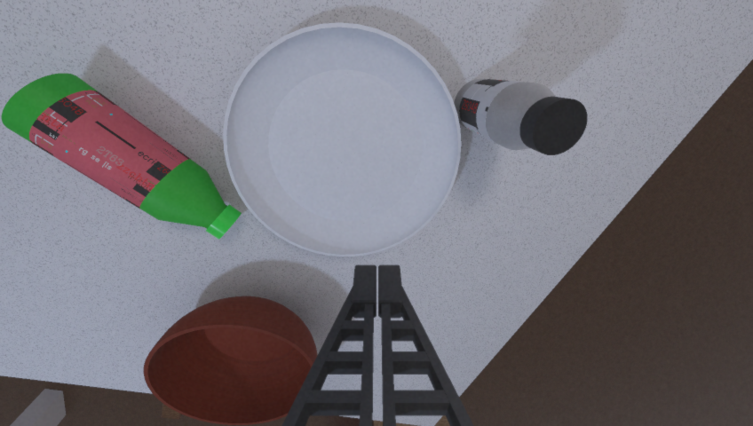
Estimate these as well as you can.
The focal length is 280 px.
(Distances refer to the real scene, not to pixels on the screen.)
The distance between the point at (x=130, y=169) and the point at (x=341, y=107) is 0.162 metres.
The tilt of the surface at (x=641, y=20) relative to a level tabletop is 0°.
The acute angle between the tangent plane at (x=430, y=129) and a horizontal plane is 28°.
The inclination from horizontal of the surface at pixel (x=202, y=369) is 60°.
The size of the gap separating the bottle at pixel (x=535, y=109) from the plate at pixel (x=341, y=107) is 0.005 metres.
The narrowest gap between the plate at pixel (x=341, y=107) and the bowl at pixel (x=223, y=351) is 0.075 metres.
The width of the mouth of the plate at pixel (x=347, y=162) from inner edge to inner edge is 0.193 metres.
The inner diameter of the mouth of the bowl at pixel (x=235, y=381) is 0.162 metres.
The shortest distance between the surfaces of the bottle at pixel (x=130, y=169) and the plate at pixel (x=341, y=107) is 0.009 metres.
